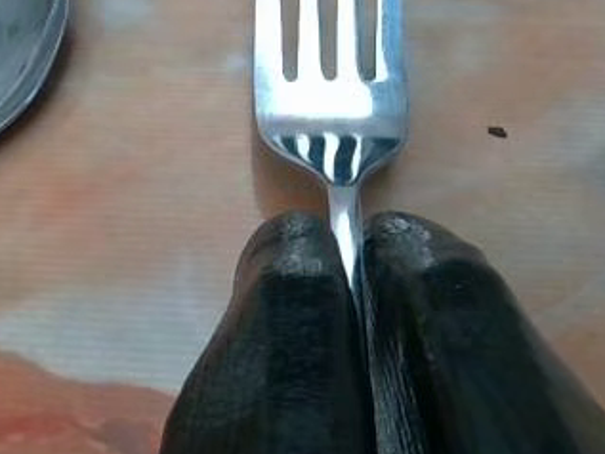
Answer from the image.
The distance between the lens and the silver four-tined steel fork at (333, 109) is 0.127 m.
The picture puts the surface at (153, 75) at a depth of 0.128 m.
The surface at (283, 382) sits 0.073 m from the camera.
From the lens, the surface at (546, 287) is about 0.108 m away.
Looking through the camera, the surface at (166, 329) is about 0.102 m away.
Looking through the camera, the surface at (432, 103) is about 0.127 m away.
Relative to the camera, the surface at (504, 172) sits at a depth of 0.120 m.
In this image, the depth of the surface at (153, 144) is roughly 0.120 m.
